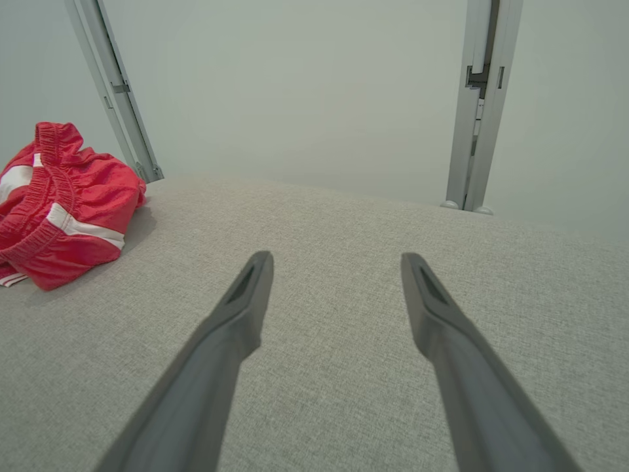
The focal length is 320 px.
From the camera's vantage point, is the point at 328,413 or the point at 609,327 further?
the point at 609,327

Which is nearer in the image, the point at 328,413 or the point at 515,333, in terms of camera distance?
the point at 328,413

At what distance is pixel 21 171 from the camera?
356 mm

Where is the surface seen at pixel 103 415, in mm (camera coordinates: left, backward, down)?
(139, -214, 119)

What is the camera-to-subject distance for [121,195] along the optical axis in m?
0.375

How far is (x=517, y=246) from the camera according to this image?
313mm

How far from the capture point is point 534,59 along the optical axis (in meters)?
0.499

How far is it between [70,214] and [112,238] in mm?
46

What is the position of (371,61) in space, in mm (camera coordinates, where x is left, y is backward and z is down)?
(-113, -626, -342)

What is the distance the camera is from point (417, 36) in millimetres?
567

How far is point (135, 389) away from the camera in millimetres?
225

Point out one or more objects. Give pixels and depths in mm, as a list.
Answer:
- garment (44, 210): 333 mm

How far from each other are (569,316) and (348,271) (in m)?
0.173

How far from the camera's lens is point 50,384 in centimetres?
24.1

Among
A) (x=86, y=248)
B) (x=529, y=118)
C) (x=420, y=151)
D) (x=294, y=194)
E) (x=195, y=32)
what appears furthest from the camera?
(x=195, y=32)

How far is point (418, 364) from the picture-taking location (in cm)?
21.0

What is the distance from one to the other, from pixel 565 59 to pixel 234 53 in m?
0.673

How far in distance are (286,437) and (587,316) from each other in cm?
22.8
